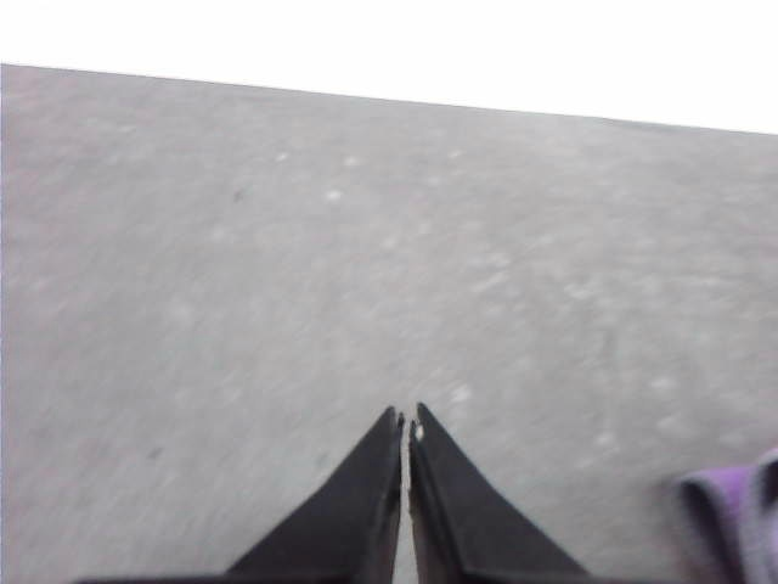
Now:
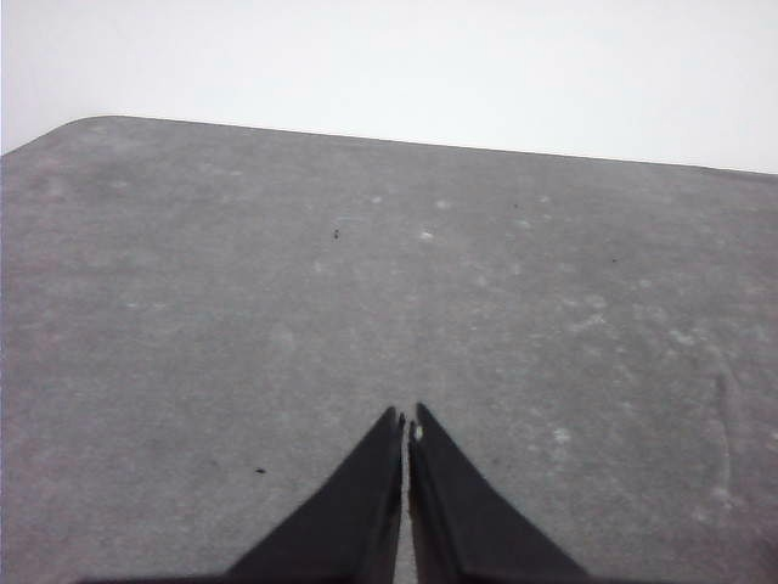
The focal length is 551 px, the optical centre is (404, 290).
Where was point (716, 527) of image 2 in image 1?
[597, 472]
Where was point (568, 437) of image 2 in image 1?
[467, 395]
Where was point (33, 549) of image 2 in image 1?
out of view
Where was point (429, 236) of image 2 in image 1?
[337, 196]
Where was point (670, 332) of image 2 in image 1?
[566, 288]
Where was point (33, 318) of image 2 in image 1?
out of view
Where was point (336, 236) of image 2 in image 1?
[237, 198]
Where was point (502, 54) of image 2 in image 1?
out of view
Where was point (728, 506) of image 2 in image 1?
[610, 452]
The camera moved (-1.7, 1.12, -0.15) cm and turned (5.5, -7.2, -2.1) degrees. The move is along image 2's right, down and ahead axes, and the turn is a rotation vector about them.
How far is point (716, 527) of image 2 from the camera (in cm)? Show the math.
In image 1: (597, 472)
Lens distortion: small
With the camera's turn undone = (597, 472) rotated by (-5.5, 7.2, 2.1) degrees = (680, 554)
Shift in x = 680 - 716 = -36 px
Pixels from centre = 680 - 404 = 276 px
Depth = (focal length * move right - pixels from centre * move ahead) / shift = (551 * (-1.7) - 276 * (-0.15)) / (-36) = (-936.7 - (-41.4)) / (-36) = -895.3 / (-36) = 24.9 cm
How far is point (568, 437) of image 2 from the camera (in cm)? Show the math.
In image 1: (467, 395)
Lens distortion: small
With the camera's turn undone = (467, 395) rotated by (-5.5, 7.2, 2.1) degrees = (536, 458)
Shift in x = 536 - 568 = -32 px
Pixels from centre = 536 - 404 = 132 px
Depth = (focal length * move right - pixels from centre * move ahead) / shift = (551 * (-1.7) - 132 * (-0.15)) / (-32) = (-936.7 - (-19.8)) / (-32) = -916.9 / (-32) = 28.7 cm
